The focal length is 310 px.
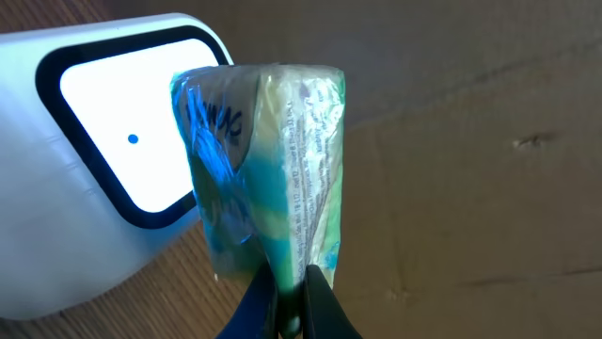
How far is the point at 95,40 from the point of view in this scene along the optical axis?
0.362 ft

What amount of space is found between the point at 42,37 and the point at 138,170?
0.171 ft

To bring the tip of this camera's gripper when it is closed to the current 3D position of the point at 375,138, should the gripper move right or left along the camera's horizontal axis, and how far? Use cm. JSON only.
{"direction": "right", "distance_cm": 5.1}

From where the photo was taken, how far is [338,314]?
6.3 centimetres

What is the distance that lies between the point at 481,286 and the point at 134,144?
0.24 metres

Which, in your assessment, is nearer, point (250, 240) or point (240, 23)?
point (250, 240)

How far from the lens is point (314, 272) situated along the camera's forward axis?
0.08m

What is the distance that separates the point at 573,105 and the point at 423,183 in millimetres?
87

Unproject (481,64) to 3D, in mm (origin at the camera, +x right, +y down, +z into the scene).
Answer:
(102, -58, 168)

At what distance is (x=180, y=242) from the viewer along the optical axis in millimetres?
210

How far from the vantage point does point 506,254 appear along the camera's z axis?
203 millimetres

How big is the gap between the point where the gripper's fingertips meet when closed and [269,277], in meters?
0.02

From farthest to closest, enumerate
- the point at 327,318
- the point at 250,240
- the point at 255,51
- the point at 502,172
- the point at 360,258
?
the point at 360,258, the point at 255,51, the point at 502,172, the point at 250,240, the point at 327,318

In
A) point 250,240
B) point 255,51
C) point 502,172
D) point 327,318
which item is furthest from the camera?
point 255,51

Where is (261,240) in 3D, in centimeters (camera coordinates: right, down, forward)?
(-1.0, 2.0, 8.3)

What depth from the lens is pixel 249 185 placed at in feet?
0.25

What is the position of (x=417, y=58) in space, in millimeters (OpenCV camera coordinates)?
(70, -64, 177)

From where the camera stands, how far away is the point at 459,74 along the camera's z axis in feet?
0.57

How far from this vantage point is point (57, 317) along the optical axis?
0.14 meters

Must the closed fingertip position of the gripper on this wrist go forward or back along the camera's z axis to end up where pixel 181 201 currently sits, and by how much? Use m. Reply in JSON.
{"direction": "forward", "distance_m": 0.033}

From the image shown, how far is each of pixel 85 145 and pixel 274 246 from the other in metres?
0.08

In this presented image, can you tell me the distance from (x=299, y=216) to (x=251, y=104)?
3.1 centimetres

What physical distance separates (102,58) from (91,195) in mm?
50

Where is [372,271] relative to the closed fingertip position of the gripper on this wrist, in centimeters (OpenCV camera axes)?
(5.8, 4.6, 14.5)

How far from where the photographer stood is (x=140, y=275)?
0.18 metres

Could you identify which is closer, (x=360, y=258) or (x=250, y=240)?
(x=250, y=240)
